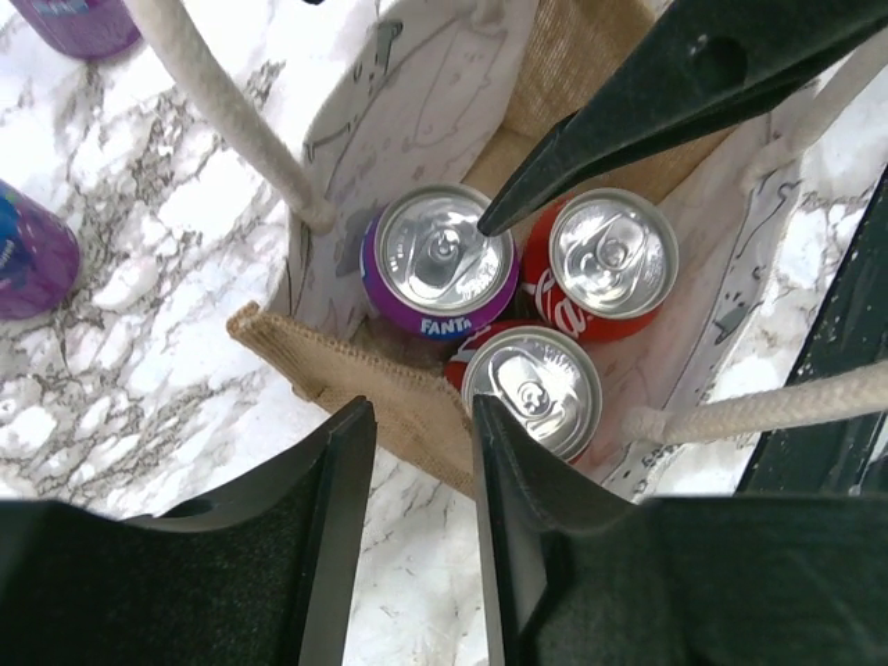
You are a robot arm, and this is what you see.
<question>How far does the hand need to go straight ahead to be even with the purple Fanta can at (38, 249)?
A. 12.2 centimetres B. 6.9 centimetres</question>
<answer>A.</answer>
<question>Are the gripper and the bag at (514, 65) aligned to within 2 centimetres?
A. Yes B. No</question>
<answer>B.</answer>
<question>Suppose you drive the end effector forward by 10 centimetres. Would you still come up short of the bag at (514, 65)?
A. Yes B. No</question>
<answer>A.</answer>
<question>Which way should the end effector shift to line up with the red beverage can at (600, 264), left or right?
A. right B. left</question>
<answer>A.</answer>
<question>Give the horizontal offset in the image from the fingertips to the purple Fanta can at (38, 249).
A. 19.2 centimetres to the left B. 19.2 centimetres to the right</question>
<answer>A.</answer>
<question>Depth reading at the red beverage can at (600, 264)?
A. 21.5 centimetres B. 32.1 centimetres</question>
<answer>A.</answer>
